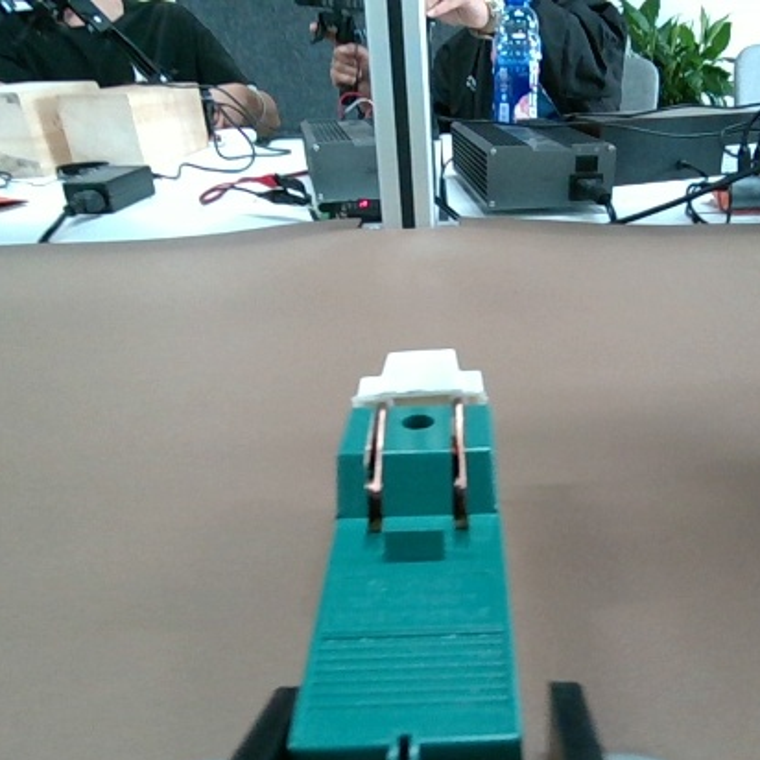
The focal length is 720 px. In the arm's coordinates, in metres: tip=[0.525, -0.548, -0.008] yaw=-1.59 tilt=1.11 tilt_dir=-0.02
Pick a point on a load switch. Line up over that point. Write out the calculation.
Load switch: pixel (414, 611)
Where the gripper would land: (431, 720)
Gap right in the image: about -0.002 m
Gap up in the image: about 0.005 m
Image right, in the arm's axes = (cos(yaw), sin(yaw)) = (cos(-1.59), sin(-1.59)) = (-0.019, -1.000)
Image up, in the arm's axes = (-sin(yaw), cos(yaw)) = (1.000, -0.019)
Move = gap right * image right + gap up * image up = -0.002 * (-0.019, -1.000) + 0.005 * (1.000, -0.019) = (0.005, 0.002) m
New position = tip + move = (0.525, -0.548) + (0.005, 0.002) = (0.530, -0.546) m
Length of the move = sqrt(0.005^2 + 0.002^2) = 0.005 m
Lined up already (within 0.02 m)? 0.005 < 0.02, so yes
